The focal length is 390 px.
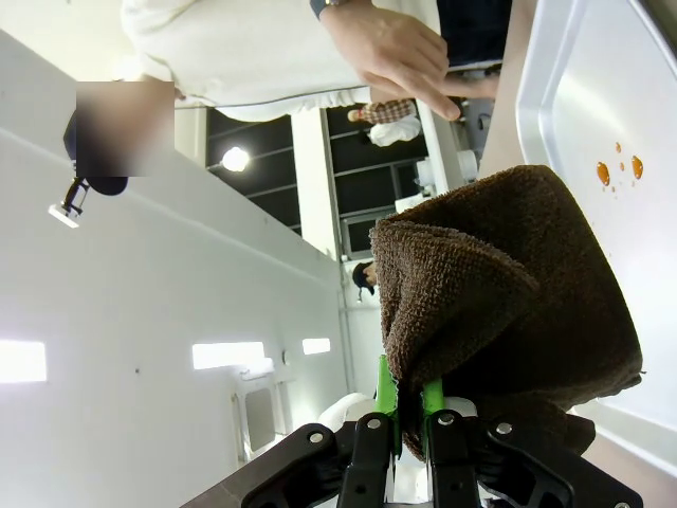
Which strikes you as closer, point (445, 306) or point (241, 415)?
point (445, 306)

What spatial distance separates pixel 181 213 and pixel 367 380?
4044mm

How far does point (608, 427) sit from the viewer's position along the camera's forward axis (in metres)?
0.25

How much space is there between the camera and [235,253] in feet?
10.76

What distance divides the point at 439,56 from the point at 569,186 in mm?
186

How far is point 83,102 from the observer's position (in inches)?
20.31

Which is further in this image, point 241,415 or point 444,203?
point 241,415

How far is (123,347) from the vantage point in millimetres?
1874

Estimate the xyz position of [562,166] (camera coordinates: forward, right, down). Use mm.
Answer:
(351, 243, -105)

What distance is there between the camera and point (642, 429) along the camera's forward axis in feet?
0.67

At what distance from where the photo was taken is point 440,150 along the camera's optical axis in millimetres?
1945

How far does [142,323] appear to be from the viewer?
206.1 centimetres

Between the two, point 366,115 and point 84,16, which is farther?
point 366,115

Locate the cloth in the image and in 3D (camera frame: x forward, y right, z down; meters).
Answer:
[497, 287], at (0.107, 0.049, 0.006)

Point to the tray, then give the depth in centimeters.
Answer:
[592,64], 22.3 centimeters

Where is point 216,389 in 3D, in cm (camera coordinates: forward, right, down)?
(263.8, -85.2, 90.9)

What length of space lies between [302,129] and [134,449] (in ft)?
18.20

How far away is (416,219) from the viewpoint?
130 mm

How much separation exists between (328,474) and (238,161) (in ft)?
17.22
